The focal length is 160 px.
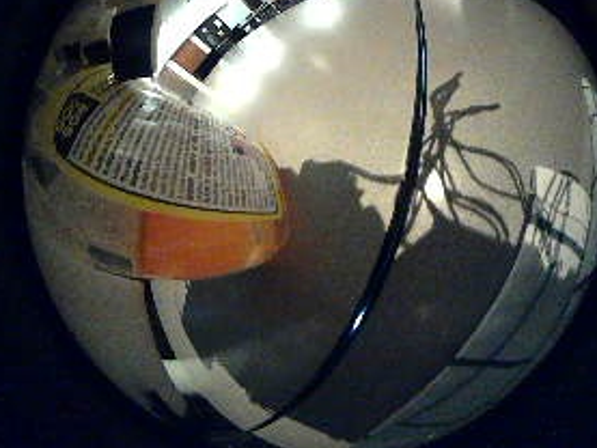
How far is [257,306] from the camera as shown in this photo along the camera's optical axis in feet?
0.297

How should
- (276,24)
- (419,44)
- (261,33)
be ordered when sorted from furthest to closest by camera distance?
(261,33) > (276,24) > (419,44)

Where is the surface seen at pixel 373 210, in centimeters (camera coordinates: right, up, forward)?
(2.9, 0.4, 5.9)

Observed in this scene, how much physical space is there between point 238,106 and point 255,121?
67mm

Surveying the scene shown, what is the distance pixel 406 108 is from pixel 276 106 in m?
0.097

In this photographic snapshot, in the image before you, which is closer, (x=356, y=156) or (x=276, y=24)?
(x=356, y=156)

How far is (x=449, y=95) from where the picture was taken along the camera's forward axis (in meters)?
0.038

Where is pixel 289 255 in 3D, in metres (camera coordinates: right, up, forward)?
(-0.004, -0.015, 0.082)

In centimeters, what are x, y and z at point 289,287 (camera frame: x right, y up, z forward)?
(-0.5, -3.1, 8.0)

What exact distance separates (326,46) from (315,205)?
146mm

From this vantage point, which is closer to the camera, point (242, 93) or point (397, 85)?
point (397, 85)

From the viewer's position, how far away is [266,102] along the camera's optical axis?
11.6 centimetres

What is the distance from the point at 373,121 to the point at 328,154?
2.7 cm

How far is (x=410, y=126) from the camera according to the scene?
5.0 cm

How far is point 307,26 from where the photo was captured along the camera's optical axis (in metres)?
0.112

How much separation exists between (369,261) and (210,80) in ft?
2.270

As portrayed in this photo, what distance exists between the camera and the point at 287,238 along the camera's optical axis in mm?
83

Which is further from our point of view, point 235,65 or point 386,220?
point 235,65

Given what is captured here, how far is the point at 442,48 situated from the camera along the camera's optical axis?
0.102ft

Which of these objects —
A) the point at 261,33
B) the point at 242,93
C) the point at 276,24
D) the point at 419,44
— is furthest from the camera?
the point at 261,33

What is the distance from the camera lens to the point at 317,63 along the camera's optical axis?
0.086 m

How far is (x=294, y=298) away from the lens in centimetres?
7.8

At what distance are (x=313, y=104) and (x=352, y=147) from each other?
0.046 metres
